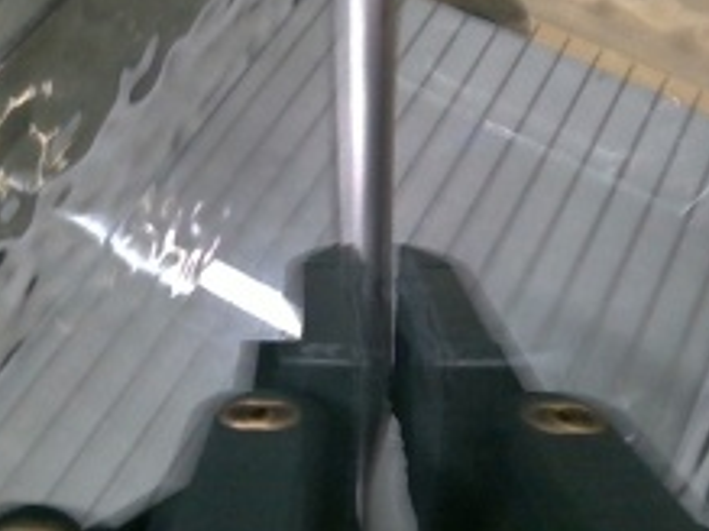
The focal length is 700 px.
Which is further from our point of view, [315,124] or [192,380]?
[315,124]

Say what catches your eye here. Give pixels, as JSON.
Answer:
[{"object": "metal utensil", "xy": [360, 56]}]

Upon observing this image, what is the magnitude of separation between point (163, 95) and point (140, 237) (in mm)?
38

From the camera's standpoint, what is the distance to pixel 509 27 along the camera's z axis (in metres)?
0.224

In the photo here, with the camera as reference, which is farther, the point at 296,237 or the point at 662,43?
the point at 662,43

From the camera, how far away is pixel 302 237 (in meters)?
0.189

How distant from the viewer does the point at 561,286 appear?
0.186 m

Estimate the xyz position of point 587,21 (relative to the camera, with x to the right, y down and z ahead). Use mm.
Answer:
(69, -73, 215)

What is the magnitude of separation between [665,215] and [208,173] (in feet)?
0.409

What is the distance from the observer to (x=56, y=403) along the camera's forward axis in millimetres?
167

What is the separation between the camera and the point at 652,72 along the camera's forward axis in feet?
0.705

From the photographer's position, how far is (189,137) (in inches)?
7.75

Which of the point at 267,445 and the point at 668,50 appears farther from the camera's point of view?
the point at 668,50

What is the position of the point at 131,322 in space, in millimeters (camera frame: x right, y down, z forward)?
(-57, 14, 176)

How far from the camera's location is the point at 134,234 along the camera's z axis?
0.185 meters

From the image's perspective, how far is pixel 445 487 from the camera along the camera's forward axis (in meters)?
0.078

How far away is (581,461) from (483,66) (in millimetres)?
168

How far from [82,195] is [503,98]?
12.2cm
